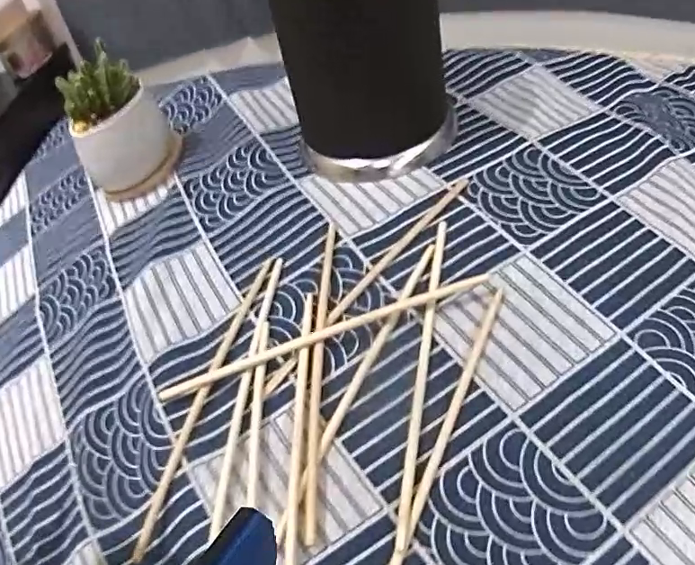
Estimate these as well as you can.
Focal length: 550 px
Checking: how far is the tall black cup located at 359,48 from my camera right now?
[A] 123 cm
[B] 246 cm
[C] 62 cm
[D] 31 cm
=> D
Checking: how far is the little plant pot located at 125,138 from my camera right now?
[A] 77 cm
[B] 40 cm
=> B
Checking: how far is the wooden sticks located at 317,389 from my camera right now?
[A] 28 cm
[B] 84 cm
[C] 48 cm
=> A
